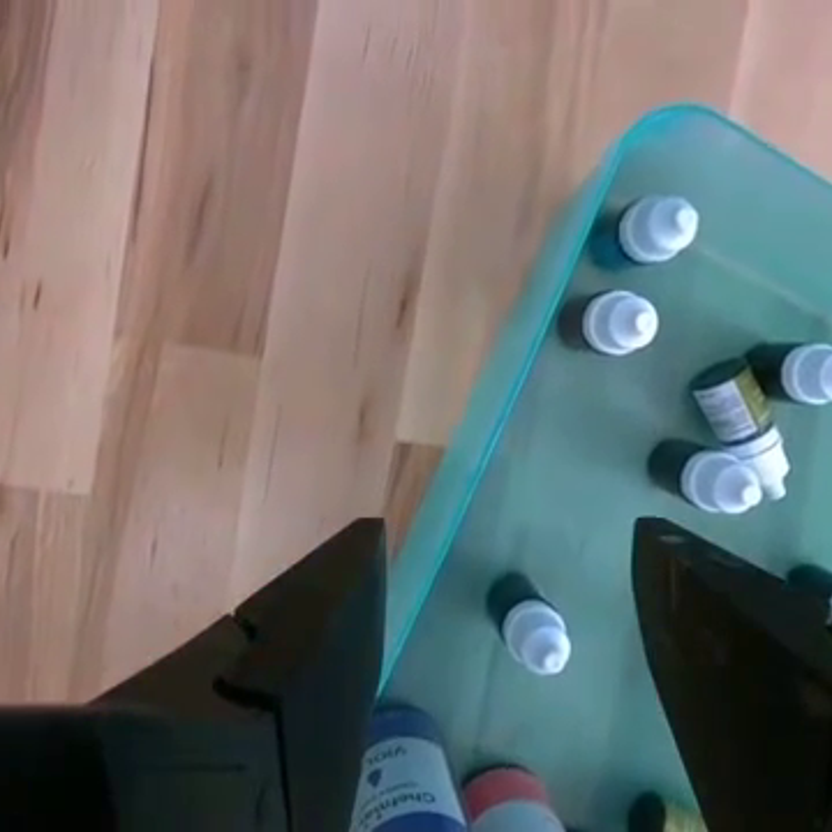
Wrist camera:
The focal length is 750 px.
### I want to know how far the bottle located at (812, 373) is from the camera.
A) 22.6 centimeters
B) 5.9 centimeters
C) 11.5 centimeters
D) 44.3 centimeters
A) 22.6 centimeters

### Could you tell me how far to the left or right the bottle located at (812, 373) is from the fingers?
A) right: 9.9 centimeters
B) left: 9.9 centimeters
A) right: 9.9 centimeters

